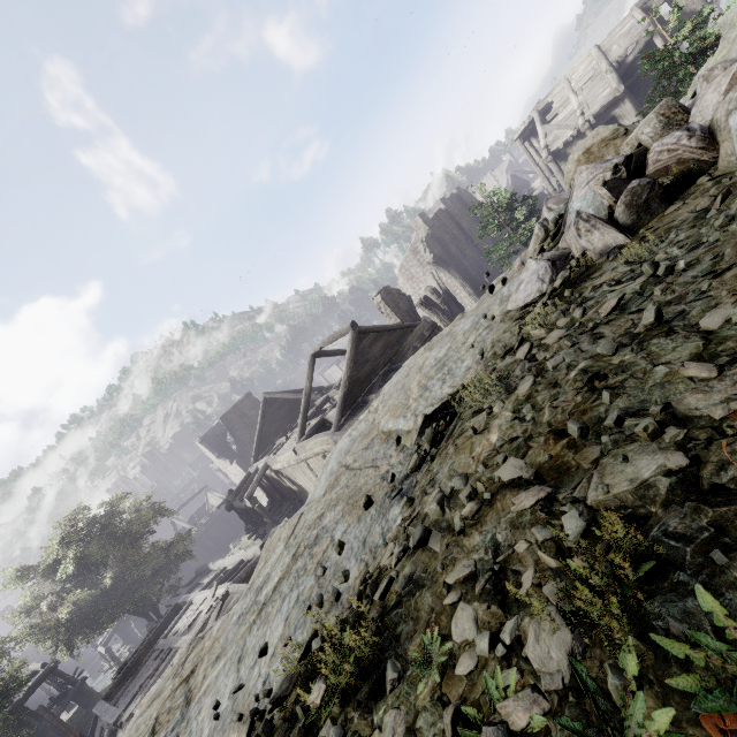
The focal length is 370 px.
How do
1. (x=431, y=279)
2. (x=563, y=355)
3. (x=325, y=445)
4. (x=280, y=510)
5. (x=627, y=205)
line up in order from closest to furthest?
(x=563, y=355), (x=627, y=205), (x=325, y=445), (x=280, y=510), (x=431, y=279)

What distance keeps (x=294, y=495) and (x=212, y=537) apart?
23.0m

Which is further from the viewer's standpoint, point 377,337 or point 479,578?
point 377,337

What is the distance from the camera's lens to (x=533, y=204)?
69.5 feet

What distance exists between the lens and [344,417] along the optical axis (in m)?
16.0

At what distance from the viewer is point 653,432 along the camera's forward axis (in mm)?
1334

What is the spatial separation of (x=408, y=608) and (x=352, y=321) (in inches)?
633

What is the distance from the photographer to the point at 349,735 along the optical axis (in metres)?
1.43

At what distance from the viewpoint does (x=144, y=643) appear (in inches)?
709

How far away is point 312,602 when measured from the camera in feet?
8.51

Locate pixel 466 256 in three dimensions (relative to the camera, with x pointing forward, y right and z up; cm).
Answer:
(3672, 981, 1119)

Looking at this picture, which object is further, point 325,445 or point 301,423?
point 301,423

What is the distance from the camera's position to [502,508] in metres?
1.71

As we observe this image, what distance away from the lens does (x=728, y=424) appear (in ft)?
4.01

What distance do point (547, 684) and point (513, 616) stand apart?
0.25 metres

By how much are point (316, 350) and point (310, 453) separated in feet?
19.2

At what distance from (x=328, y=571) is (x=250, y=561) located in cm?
1811

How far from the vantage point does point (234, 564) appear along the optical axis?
1897 cm

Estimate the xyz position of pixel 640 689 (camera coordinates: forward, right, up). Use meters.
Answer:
(0.86, 0.64, -0.75)

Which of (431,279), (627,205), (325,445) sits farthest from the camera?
(431,279)

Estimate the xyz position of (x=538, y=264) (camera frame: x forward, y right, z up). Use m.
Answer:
(3.80, 1.75, 1.08)

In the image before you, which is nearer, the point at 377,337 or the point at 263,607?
the point at 263,607

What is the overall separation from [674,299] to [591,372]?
572 mm
